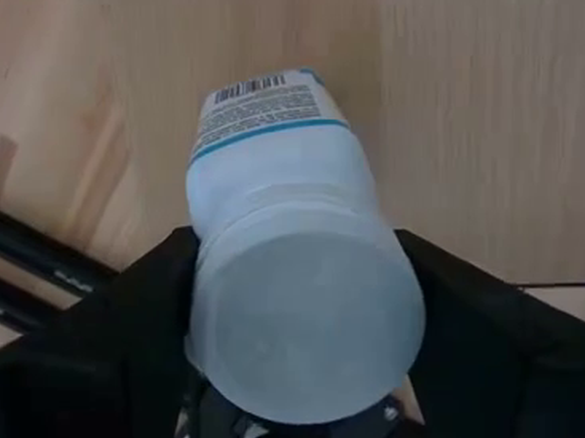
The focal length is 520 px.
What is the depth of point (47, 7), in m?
0.30
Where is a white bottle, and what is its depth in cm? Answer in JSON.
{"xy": [306, 325], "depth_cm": 7.9}
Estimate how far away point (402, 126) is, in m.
0.16
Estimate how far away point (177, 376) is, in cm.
8.4
